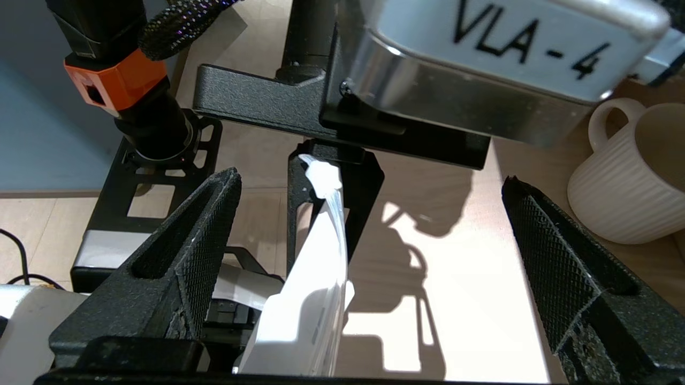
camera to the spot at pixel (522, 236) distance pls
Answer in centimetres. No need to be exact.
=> I'd say 11 cm.
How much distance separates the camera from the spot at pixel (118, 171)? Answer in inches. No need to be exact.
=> 22 in, roughly.
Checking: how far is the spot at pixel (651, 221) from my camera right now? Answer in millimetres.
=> Depth: 283 mm.
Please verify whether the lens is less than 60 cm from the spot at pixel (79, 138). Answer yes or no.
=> No
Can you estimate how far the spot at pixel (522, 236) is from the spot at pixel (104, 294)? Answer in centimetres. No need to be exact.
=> Roughly 12 cm.
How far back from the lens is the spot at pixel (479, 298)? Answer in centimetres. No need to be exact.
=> It's about 31 cm away.
